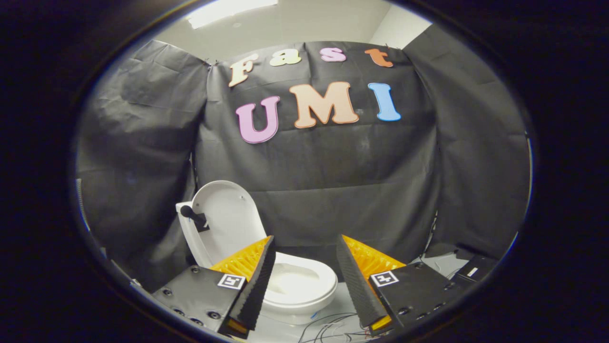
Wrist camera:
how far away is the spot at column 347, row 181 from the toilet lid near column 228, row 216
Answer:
60.7 cm
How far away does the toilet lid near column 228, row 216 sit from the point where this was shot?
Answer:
57.9 cm
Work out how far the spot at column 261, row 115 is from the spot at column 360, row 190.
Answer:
73.9 cm
